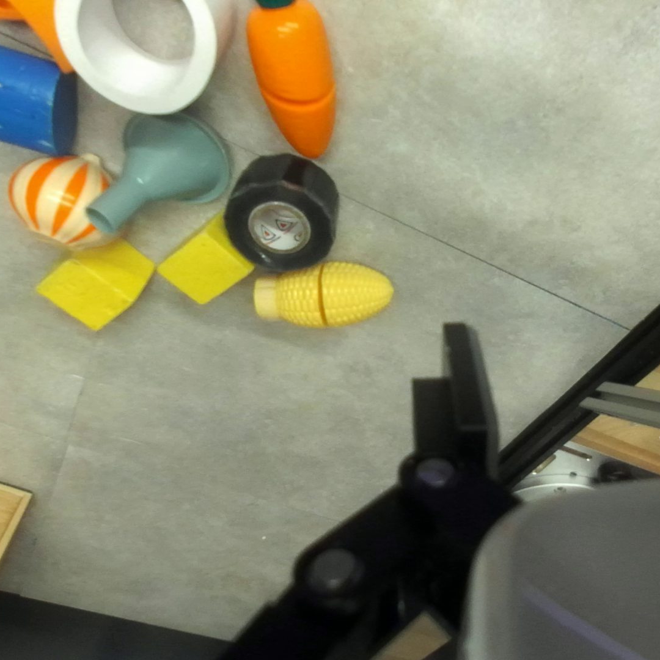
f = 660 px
- The toy corn at (x=324, y=296) length? Tell me briefly.
- Somewhere around 3.2 inches.
- Hey, how wide's the toy corn at (x=324, y=296)? Answer in a sentence.
- I'd put it at 1.5 inches.
- What is the depth value of the toy corn at (x=324, y=296)? Tell me briefly.
- Around 14.5 inches.
